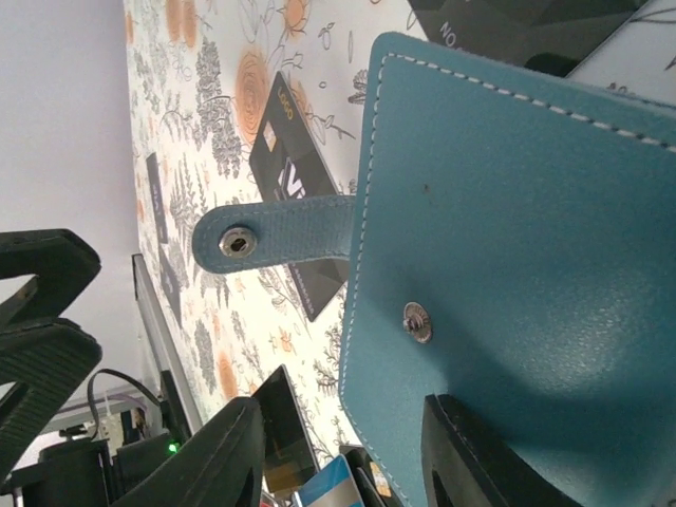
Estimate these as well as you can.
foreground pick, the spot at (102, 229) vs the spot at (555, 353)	the spot at (555, 353)
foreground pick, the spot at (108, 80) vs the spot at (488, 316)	the spot at (488, 316)
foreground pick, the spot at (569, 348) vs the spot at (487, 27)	the spot at (569, 348)
